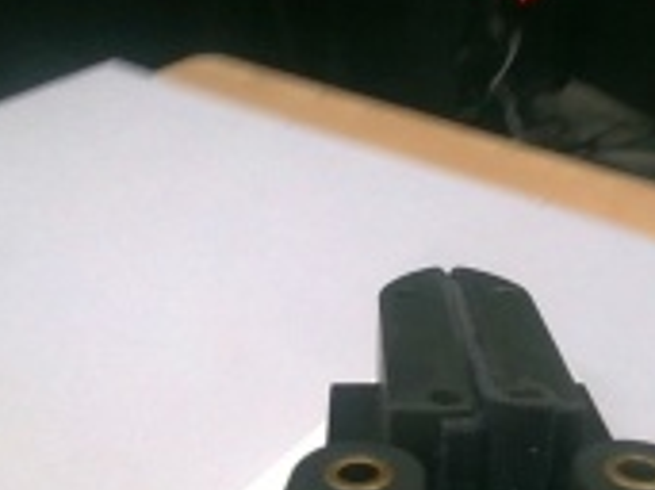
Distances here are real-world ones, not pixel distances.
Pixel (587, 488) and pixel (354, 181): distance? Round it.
47cm

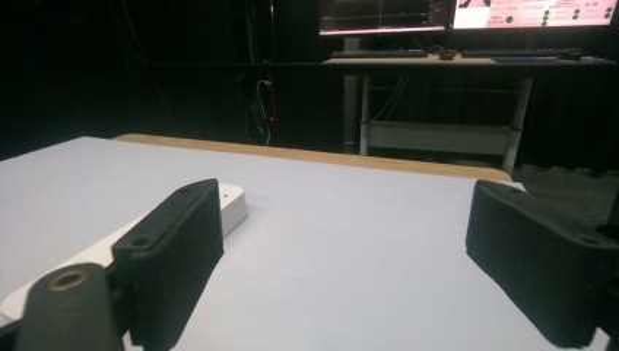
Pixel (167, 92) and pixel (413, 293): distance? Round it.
158cm

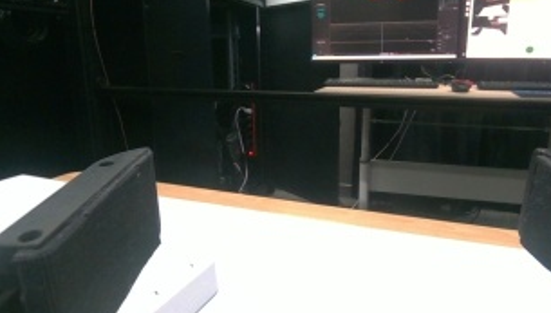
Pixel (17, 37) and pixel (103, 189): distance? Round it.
141cm

